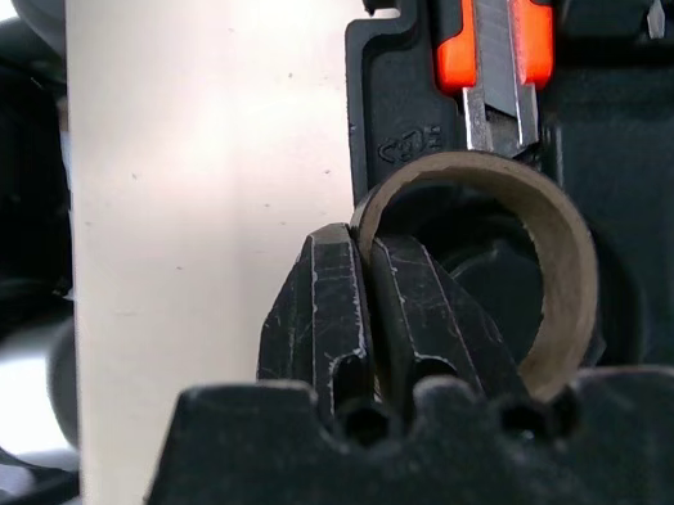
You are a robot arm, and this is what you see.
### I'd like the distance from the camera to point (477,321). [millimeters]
71 mm.

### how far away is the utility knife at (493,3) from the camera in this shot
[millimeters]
123 mm.

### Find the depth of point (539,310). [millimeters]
121 mm.

